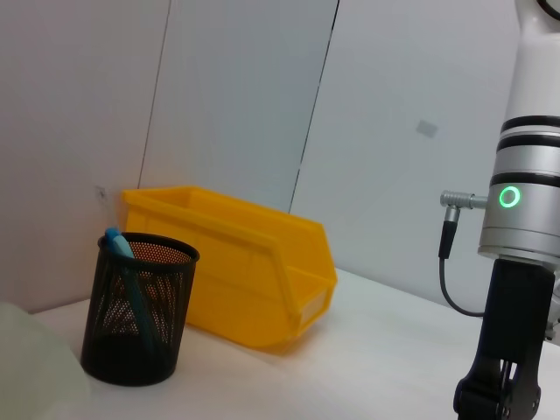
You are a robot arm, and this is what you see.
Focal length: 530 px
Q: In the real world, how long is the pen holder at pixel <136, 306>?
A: about 5.1 in
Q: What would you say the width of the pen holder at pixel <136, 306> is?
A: about 3.0 in
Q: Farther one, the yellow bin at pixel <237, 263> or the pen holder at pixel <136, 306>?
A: the yellow bin
